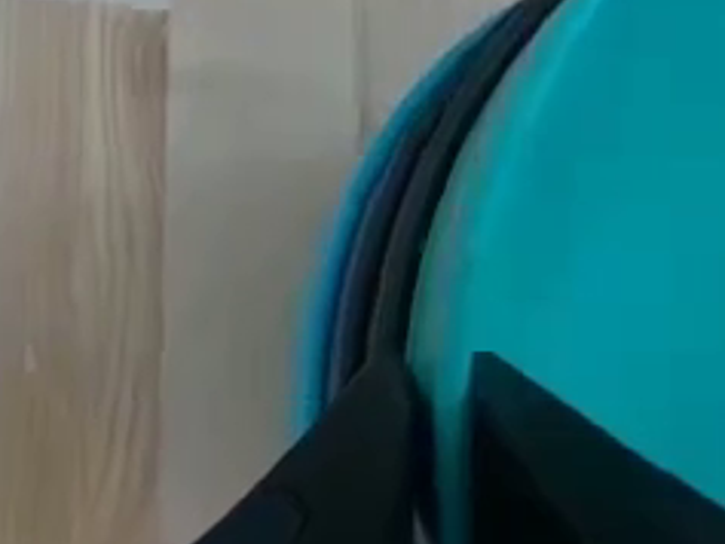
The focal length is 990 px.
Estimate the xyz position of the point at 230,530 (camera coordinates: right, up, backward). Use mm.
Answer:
(-9, -17, -67)

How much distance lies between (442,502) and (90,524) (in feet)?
0.421

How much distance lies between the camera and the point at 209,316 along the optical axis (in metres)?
0.213

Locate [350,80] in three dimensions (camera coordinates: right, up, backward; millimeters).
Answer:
(-3, 44, -226)

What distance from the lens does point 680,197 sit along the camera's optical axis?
141mm

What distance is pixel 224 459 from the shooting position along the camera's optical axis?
0.698ft

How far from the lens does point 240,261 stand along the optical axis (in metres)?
0.215

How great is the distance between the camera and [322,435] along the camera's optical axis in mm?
84

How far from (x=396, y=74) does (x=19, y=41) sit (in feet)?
0.276

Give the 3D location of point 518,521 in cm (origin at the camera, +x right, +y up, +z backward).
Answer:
(1.2, -2.0, -8.1)

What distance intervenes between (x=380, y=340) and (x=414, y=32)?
13.5cm

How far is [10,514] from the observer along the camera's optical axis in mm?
196

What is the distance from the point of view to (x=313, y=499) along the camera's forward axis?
0.071 metres

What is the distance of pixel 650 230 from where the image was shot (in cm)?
14.1

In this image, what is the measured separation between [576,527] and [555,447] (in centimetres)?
1.4

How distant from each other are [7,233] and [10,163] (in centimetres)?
1.4

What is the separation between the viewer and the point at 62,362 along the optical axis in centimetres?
20.1
